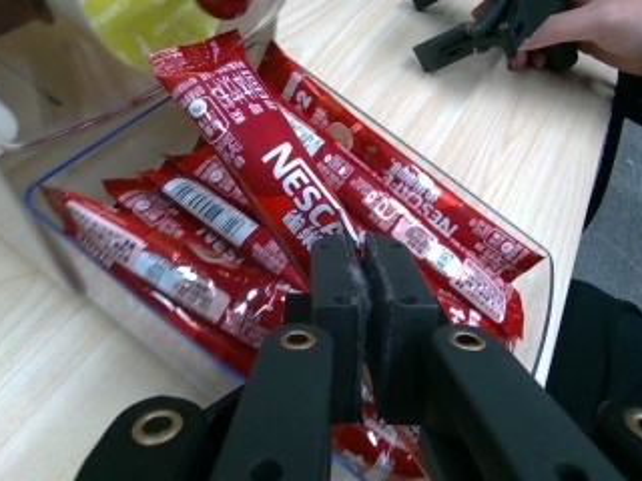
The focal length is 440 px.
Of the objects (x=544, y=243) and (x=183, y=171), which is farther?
(x=544, y=243)

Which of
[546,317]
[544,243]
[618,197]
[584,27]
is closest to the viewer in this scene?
[546,317]

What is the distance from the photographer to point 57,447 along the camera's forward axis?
165 millimetres

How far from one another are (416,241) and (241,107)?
9.2cm

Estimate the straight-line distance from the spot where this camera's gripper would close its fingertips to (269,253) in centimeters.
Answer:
4.8

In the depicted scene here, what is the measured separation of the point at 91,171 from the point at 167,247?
43mm

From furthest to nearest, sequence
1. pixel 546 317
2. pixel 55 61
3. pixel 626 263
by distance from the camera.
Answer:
pixel 626 263 → pixel 546 317 → pixel 55 61

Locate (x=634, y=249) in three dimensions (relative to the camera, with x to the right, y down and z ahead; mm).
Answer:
(886, 26, 1226)

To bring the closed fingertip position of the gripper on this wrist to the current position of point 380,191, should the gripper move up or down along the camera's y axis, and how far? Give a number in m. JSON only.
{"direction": "up", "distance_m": 0.028}

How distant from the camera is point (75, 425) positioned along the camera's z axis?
171 mm

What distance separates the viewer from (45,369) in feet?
0.59

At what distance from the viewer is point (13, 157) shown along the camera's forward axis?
11.3cm

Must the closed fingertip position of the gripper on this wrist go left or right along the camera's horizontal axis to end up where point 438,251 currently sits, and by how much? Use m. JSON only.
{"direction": "right", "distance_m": 0.038}

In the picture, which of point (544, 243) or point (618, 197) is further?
point (618, 197)

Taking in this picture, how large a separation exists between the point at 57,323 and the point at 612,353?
1.310 feet

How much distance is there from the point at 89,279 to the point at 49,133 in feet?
0.19

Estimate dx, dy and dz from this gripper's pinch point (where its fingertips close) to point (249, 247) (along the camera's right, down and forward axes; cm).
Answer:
(-3.3, -0.5, 3.9)

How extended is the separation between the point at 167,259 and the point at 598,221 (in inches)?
55.64

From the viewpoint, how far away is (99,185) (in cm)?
15.4

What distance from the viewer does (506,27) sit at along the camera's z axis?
29.7cm

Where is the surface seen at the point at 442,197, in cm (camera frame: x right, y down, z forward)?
(5.1, -1.8, 18.3)

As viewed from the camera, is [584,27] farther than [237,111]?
Yes

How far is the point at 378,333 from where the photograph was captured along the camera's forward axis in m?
0.08

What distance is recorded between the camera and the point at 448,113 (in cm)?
32.3

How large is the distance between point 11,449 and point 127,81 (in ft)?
0.47

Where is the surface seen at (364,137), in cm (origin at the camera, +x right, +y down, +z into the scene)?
(1.8, -4.4, 18.6)

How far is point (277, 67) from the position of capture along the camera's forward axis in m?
0.19
